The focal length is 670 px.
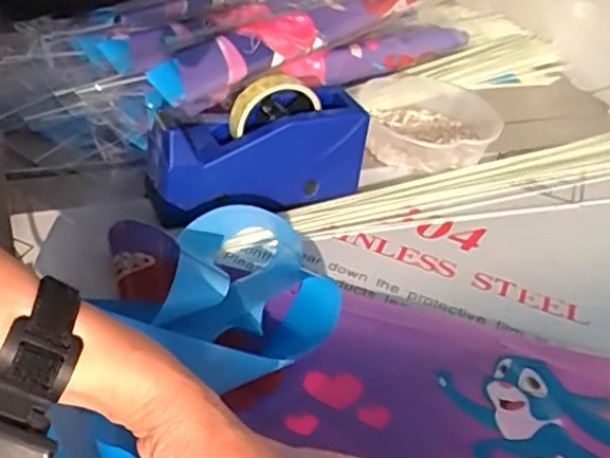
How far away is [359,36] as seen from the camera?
854 mm

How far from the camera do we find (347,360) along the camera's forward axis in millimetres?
518

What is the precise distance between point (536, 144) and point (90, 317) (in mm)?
646

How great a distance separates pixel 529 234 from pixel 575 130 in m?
0.244

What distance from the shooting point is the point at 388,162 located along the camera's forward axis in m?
0.752

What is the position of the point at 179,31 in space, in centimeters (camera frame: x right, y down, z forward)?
(-13.6, -21.4, 71.0)

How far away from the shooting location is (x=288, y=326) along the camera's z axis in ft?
1.766

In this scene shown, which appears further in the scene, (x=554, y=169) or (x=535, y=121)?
(x=535, y=121)

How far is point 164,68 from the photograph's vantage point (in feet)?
2.204

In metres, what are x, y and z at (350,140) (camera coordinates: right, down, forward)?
(0.042, -0.085, 0.647)

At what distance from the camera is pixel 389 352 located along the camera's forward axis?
529 millimetres

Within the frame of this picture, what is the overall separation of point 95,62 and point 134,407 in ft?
1.487

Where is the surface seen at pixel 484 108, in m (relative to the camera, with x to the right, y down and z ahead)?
(0.208, -0.142, 0.819)

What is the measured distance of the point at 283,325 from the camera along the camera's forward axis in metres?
0.536

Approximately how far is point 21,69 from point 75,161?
0.104 metres

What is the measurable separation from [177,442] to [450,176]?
0.501m

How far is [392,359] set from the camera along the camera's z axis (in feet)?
1.716

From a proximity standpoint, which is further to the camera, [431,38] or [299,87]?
[431,38]

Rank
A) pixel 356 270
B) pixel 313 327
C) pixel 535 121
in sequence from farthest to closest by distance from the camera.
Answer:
pixel 535 121 → pixel 356 270 → pixel 313 327

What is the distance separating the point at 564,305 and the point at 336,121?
254mm

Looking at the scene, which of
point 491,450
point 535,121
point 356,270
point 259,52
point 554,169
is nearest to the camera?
point 491,450

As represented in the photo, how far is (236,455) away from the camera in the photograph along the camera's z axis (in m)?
0.323

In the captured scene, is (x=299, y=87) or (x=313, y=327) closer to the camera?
(x=313, y=327)
